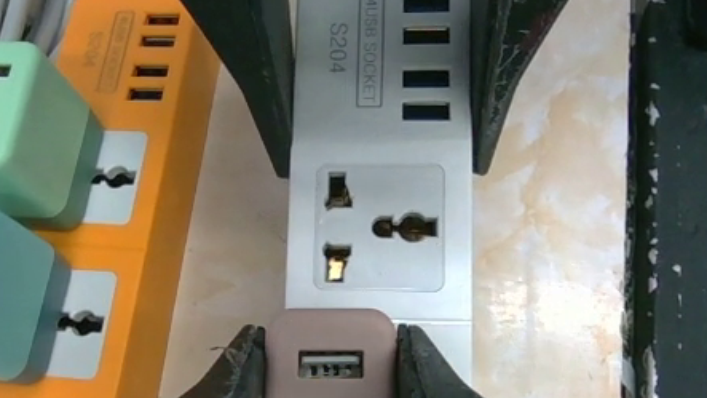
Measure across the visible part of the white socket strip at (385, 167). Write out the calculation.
Actual span ≈ 4.7 cm
Edge pixels: (291, 167), (471, 167)
Span in the image = 471 − 291 = 180 px
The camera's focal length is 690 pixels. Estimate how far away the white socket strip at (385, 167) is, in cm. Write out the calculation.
Distance from the camera = focal length × actual span / span in the image = 690 × 4.7 / 180 = 18.0 cm
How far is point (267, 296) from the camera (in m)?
0.237
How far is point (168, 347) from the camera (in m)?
0.234
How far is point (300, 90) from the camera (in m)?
0.185
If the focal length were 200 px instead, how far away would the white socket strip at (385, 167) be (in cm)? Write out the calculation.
Distance from the camera = focal length × actual span / span in the image = 200 × 4.7 / 180 = 5.2 cm
